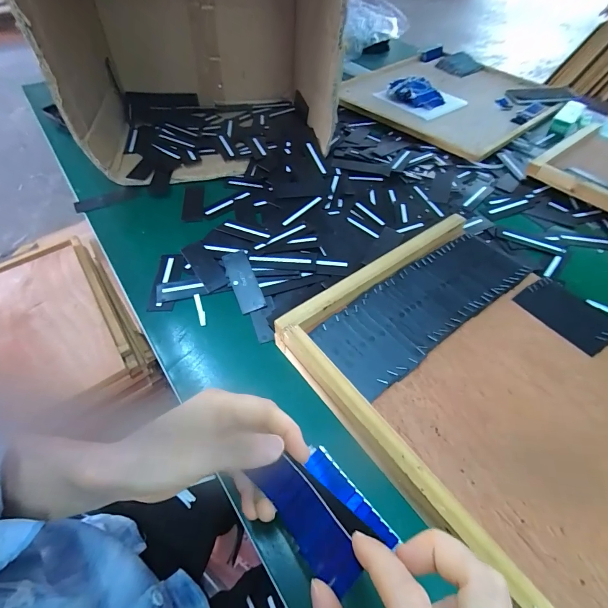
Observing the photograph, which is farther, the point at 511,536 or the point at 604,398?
the point at 604,398

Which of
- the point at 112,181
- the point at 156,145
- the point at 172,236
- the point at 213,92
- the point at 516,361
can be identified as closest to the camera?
the point at 516,361

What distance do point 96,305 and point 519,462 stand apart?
890 mm

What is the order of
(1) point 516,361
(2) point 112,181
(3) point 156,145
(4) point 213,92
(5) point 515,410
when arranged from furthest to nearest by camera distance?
1. (4) point 213,92
2. (3) point 156,145
3. (2) point 112,181
4. (1) point 516,361
5. (5) point 515,410

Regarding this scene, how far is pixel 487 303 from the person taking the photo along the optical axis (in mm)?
376

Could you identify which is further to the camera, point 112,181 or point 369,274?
point 112,181

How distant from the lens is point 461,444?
0.930ft

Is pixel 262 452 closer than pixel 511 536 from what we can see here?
Yes

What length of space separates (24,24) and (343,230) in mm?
445

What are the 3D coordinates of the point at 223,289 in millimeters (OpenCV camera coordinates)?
(-99, -18, 412)

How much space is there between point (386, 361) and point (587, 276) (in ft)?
1.167

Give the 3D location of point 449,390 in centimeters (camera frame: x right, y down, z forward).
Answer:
(13.7, 8.1, 31.3)

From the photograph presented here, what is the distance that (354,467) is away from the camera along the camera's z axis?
306mm

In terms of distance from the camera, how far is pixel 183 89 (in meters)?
0.722

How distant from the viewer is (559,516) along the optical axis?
25.1cm

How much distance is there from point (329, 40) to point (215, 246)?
36.9 cm

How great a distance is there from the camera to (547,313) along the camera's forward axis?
1.206ft

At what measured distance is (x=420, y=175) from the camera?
581 millimetres

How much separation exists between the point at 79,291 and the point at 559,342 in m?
0.979

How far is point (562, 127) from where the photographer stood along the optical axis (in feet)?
2.337

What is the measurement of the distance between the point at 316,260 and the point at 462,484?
0.914ft

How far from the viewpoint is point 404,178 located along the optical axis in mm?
576

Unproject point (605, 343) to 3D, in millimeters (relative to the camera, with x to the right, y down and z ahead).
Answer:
(311, 41, 345)
